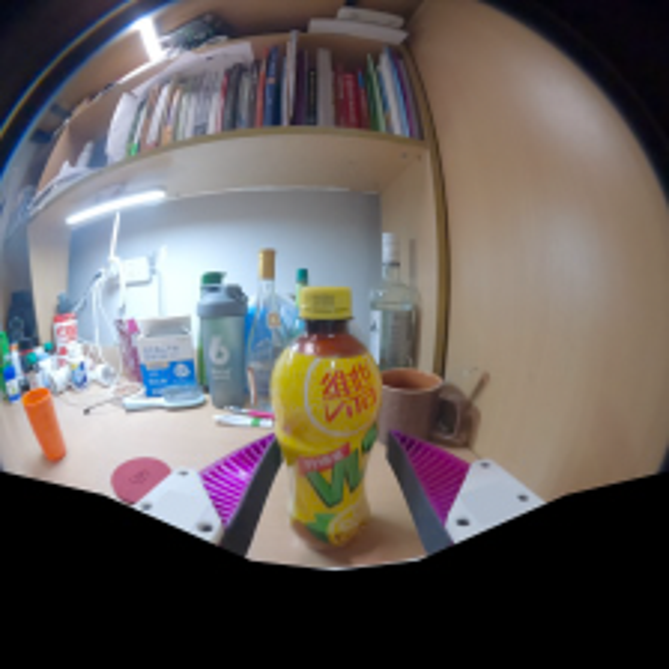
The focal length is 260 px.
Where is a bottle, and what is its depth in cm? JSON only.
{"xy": [327, 443], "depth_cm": 12.9}
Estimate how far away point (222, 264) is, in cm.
67.8
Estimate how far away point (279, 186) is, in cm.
53.9
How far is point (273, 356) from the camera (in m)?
0.431
